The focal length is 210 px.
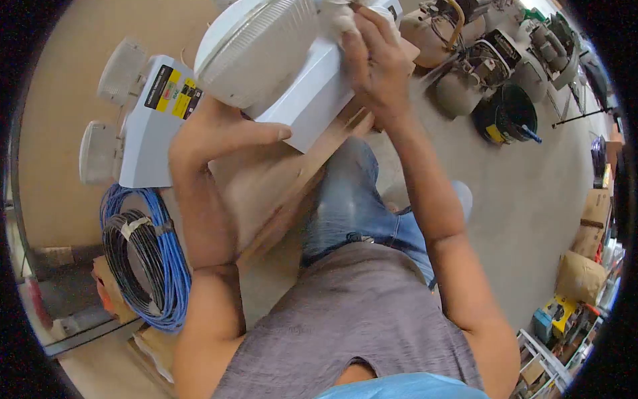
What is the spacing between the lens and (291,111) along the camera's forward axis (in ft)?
0.697

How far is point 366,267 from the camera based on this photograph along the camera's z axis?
342 millimetres

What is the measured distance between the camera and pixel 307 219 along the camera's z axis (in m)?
0.495

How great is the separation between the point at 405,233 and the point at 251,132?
0.431 metres

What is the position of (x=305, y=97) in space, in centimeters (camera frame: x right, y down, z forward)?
(-1.6, -11.4, 21.1)

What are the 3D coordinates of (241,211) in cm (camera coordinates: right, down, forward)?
(-14.8, 2.4, 37.6)

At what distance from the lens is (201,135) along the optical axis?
0.181 metres

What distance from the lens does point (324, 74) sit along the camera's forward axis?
205mm

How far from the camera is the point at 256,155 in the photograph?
366 millimetres

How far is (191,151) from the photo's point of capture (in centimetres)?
18.4

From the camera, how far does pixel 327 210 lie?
49.9 centimetres

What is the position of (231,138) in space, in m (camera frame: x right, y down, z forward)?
(-0.089, -0.062, 0.190)

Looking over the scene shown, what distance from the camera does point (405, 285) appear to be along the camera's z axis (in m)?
0.291
